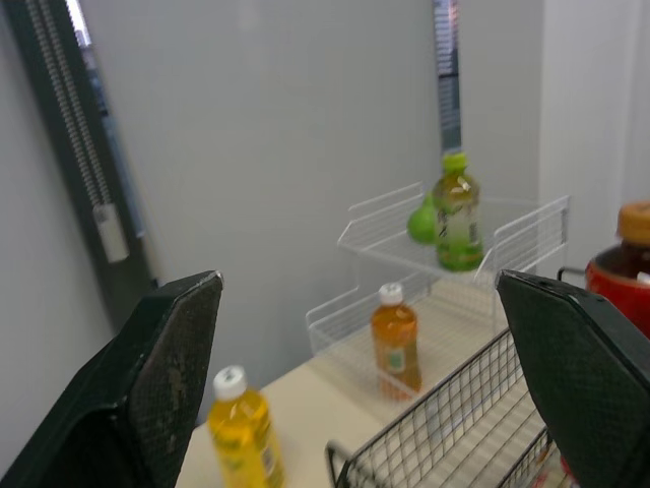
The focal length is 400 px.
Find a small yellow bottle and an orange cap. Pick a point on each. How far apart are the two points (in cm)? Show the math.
Small yellow bottle: at (245, 439), depth ≈ 38.8 cm
Orange cap: at (633, 214), depth ≈ 23.8 cm
Difference in the image plane ≈ 33.8 cm
Depth difference = 38.8 - 23.8 = 15.0 cm
Straight-line distance = sqrt(difference in the image plane^2 + depth difference^2) = sqrt(33.8^2 + 15.0^2) = 37.0 cm
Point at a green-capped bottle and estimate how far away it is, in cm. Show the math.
Pixel: (459, 241)
Edges: (453, 153), (460, 271)
Size in pixels = sqrt((460 - 453)^2 + (271 - 153)^2) = 118 px
Physical size ≈ 15.7 cm
Distance from the camera = focal length * physical size / size in pixels = 400 * 15.7 / 118 = 53.2 cm
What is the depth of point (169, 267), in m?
0.652
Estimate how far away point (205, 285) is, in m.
0.090
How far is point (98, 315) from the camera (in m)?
0.584
